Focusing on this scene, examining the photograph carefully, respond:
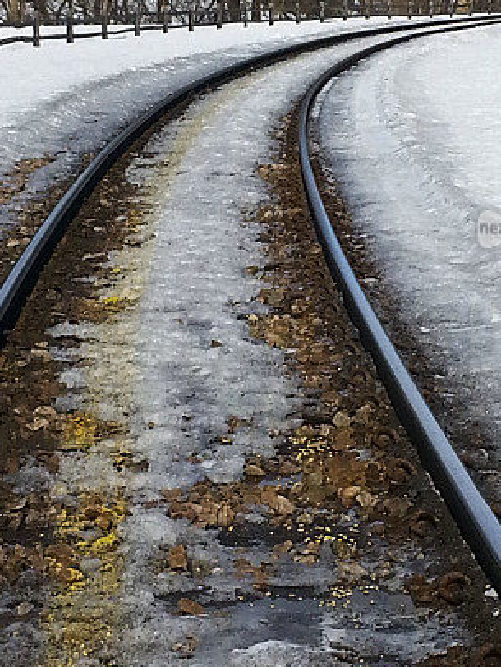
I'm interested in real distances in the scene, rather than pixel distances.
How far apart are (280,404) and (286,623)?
1.94 metres

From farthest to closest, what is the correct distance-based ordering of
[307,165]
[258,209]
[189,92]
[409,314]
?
[189,92] → [307,165] → [258,209] → [409,314]

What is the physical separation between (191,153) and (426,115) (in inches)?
213

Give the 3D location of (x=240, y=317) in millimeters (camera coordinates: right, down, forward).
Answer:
(-59, -95, 7131)

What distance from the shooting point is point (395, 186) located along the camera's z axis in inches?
467

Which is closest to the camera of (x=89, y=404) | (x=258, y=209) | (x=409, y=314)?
(x=89, y=404)

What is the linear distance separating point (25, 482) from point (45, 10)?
60344mm

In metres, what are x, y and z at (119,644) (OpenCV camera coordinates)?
(-0.40, 0.95, 3.77)

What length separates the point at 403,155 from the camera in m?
13.7

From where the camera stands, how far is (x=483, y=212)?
10.2m

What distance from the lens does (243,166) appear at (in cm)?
1249

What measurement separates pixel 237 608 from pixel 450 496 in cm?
102

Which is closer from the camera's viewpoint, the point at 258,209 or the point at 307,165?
the point at 258,209

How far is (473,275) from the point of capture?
839cm

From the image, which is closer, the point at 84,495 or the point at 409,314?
the point at 84,495

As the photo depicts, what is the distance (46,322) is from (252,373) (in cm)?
148

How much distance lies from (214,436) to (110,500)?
79cm

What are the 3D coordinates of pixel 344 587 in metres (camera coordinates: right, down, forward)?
(0.32, 0.87, 4.17)

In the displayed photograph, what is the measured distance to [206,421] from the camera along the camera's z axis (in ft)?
18.2

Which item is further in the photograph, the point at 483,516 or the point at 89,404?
the point at 89,404

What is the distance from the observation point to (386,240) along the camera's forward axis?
31.1ft

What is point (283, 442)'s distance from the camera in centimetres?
534

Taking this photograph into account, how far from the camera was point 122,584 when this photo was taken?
13.5 feet
